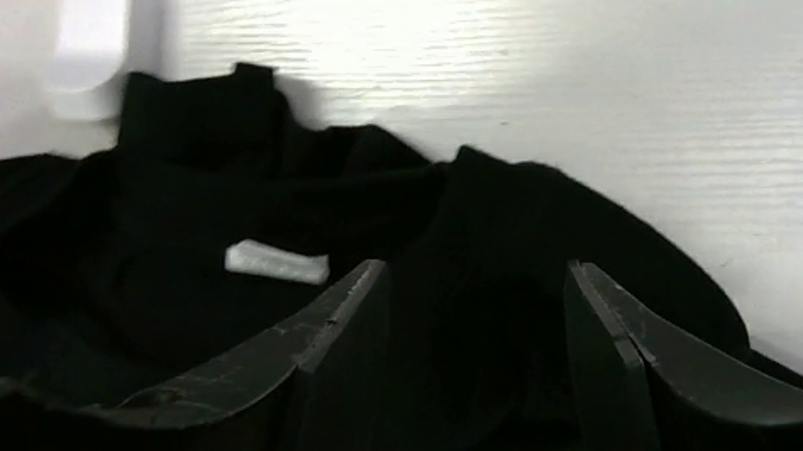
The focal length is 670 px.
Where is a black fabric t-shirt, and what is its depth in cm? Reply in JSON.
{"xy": [87, 287], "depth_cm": 22.4}
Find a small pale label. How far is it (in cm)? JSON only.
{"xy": [256, 258], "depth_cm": 21.5}
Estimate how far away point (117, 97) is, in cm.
24.5
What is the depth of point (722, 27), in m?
0.230
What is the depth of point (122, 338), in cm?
21.6
